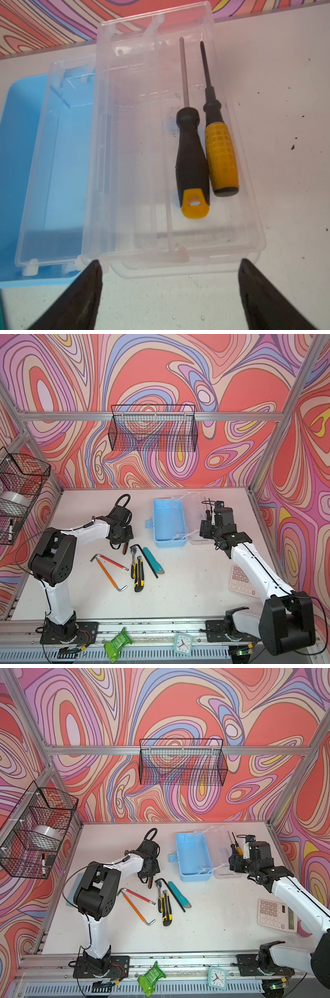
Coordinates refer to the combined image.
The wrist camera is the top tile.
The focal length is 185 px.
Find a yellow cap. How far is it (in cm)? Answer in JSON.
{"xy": [195, 211], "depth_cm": 13.2}
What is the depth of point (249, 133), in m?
0.281
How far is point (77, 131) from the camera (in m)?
0.326
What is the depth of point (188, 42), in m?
0.210
